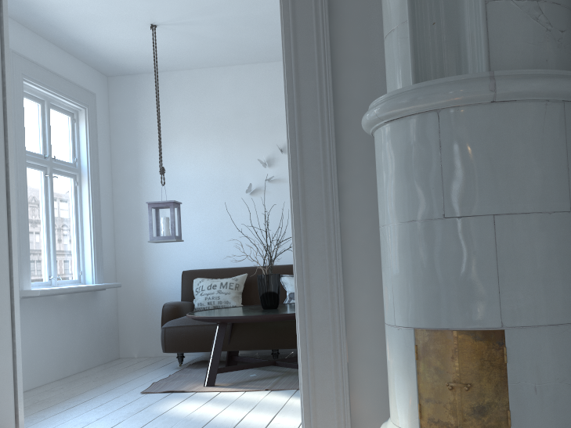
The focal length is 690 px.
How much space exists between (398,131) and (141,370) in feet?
14.6

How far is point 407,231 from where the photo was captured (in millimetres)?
2057

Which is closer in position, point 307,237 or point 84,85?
point 307,237

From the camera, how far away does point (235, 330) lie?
5.71 m

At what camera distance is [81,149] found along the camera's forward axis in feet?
21.1

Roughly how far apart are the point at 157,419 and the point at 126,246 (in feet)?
10.6

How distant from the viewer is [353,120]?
8.63ft

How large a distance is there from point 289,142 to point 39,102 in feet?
12.7

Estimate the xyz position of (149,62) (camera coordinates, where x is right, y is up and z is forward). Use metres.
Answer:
(-1.29, 1.43, 6.69)

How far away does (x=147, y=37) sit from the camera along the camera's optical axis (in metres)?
5.98

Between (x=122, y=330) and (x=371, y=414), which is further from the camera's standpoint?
(x=122, y=330)

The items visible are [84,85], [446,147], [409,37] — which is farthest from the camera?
[84,85]

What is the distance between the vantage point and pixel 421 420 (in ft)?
6.60

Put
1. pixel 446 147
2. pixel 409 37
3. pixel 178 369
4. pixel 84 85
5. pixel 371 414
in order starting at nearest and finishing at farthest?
pixel 446 147 < pixel 409 37 < pixel 371 414 < pixel 178 369 < pixel 84 85

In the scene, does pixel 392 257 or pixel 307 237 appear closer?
pixel 392 257

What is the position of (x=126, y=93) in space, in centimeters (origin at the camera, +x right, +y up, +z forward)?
(-158, 120, 705)

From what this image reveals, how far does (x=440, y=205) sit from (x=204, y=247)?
501 cm

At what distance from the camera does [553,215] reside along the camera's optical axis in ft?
6.25

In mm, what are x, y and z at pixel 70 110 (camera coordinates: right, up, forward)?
(-1917, 919, 6316)

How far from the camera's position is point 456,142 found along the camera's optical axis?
1952mm

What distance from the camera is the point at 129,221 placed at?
696 centimetres

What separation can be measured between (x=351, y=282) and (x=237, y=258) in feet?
13.8

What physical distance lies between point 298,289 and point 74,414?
91.2 inches
